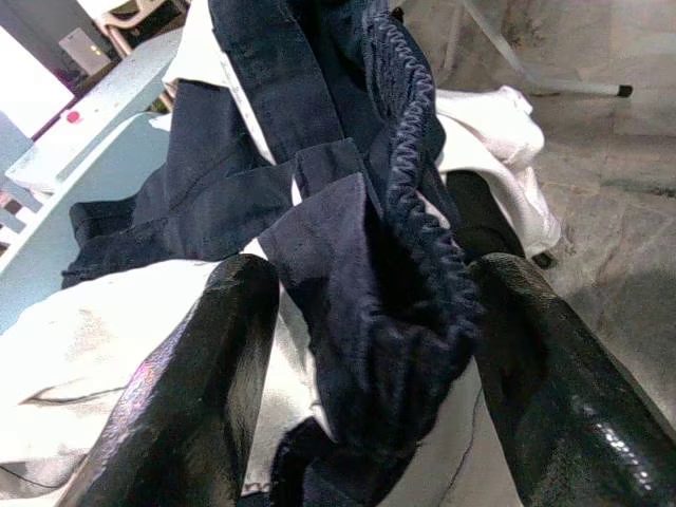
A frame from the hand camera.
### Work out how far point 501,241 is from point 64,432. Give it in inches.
8.2 inches.

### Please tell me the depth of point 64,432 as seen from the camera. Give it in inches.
4.3 inches.

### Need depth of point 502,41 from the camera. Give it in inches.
36.7 inches.

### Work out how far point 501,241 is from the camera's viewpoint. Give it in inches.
9.2 inches.

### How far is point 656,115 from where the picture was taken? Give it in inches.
35.5 inches.

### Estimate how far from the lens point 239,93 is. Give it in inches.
7.9 inches.

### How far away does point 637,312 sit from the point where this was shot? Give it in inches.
28.5 inches.

